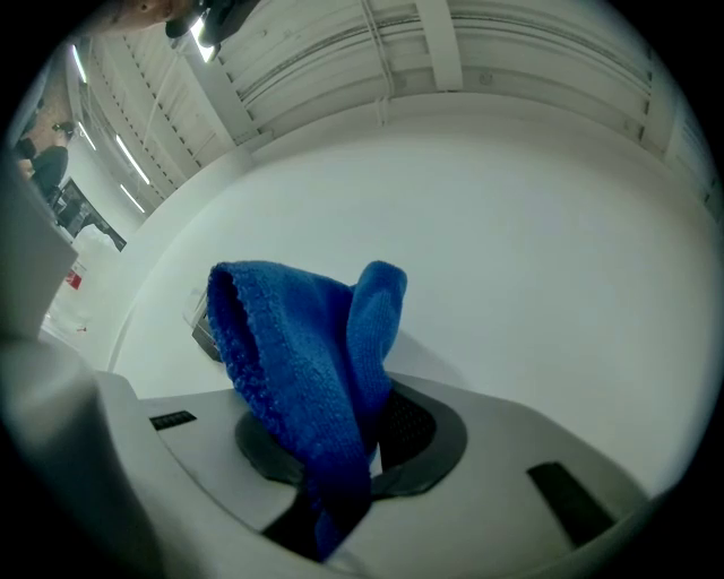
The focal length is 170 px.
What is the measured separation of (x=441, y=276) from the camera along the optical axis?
4.97 inches

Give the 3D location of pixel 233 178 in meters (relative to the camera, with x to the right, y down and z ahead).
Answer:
(-1.178, -0.987, 1.185)

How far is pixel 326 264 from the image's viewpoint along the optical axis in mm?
181

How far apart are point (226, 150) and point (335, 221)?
6.157 feet

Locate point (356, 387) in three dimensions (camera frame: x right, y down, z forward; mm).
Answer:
(-3, 49, 75)

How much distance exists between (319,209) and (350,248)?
5.37 inches

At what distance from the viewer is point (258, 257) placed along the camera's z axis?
0.25 meters

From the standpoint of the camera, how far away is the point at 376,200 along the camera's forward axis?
0.747ft

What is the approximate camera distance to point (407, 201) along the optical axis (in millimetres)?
200

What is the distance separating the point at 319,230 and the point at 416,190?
0.479ft

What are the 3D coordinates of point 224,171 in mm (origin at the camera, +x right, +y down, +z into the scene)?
(-1246, -1037, 1114)

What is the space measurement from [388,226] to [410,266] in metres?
0.07

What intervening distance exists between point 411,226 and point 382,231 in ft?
0.10

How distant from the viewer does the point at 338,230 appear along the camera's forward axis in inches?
8.38

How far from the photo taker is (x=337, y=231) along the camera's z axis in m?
0.21

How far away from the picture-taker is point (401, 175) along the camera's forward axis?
255mm

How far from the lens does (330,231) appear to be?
0.22 m
